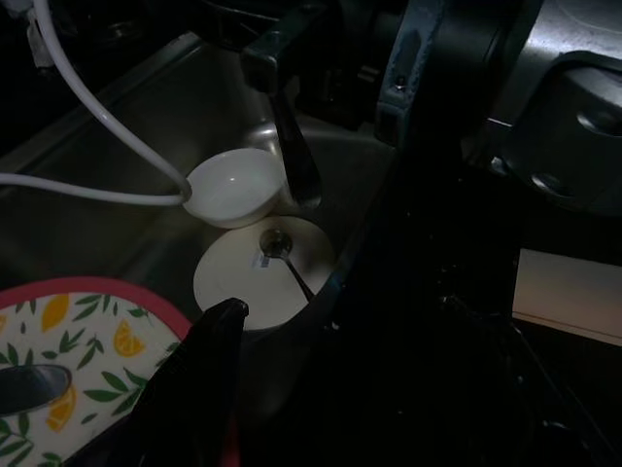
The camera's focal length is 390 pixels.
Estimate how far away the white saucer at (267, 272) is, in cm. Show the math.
Physical size ≈ 17.7 cm
Edge pixels: (195, 298), (333, 250)
Size in pixels = √((333 - 195)² + (298 - 250)²) = 146 px
Depth = focal length × physical size / size in pixels = 390 × 17.7 / 146 = 47.3 cm
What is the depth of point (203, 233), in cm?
54.3
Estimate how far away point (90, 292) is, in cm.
19.2
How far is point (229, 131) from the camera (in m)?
0.62
